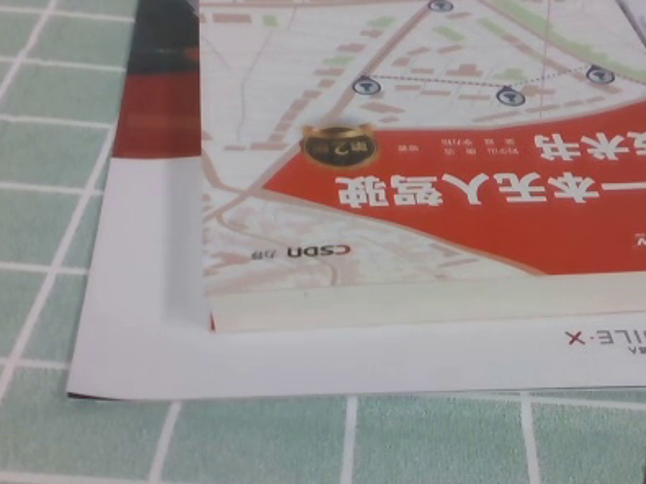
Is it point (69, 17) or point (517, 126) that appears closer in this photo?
point (517, 126)

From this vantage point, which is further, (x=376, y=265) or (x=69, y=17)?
(x=69, y=17)

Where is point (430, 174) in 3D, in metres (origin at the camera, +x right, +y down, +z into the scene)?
(0.038, -0.024, 0.352)

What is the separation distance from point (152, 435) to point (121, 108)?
0.174 meters

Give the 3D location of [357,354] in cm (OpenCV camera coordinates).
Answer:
(1.1, 3.5, 30.6)

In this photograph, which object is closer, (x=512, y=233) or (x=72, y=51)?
(x=512, y=233)

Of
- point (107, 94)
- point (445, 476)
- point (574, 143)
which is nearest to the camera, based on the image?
point (445, 476)

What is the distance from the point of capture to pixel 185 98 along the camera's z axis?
41.8cm

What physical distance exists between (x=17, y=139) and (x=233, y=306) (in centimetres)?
14.4

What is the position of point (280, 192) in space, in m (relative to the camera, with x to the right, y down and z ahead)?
(-0.015, -0.017, 0.348)

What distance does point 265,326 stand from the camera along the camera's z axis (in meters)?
0.314

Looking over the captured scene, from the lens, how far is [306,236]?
327 mm

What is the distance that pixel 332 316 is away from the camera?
31.2 centimetres

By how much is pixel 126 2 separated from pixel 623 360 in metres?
0.304

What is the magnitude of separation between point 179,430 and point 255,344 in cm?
3.9

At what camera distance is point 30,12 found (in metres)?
0.482

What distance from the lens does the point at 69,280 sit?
0.339m

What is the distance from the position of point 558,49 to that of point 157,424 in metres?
0.236

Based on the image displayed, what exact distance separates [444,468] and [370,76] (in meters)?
0.190

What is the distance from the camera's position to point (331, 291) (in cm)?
30.8

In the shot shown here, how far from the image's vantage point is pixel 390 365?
302mm

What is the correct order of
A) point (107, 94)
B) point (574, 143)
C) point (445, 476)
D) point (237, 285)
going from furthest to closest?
point (107, 94) > point (574, 143) > point (237, 285) > point (445, 476)

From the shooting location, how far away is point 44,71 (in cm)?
44.2
